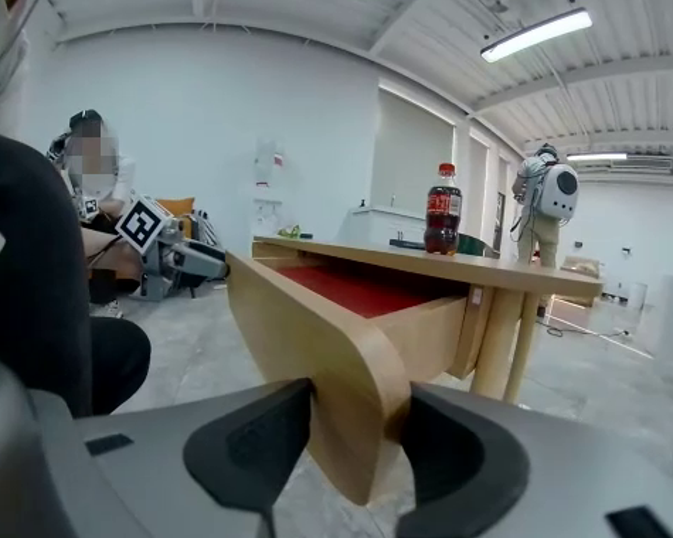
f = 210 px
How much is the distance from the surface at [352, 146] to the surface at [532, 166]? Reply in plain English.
Measured in 3D, the distance from the surface at [352, 146] to the surface at [532, 166] is 178 cm.
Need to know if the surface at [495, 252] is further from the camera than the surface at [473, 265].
yes
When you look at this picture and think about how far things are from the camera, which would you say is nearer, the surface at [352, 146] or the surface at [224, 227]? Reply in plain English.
Of the surface at [352, 146] and the surface at [224, 227], the lower depth value goes to the surface at [224, 227].
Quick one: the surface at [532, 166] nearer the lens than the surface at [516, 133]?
yes
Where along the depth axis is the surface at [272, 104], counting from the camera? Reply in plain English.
The camera is separated from the surface at [272, 104] by 186 cm.
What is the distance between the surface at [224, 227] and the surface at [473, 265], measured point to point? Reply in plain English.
Taking depth into account, the surface at [224, 227] and the surface at [473, 265] are 215 cm apart.
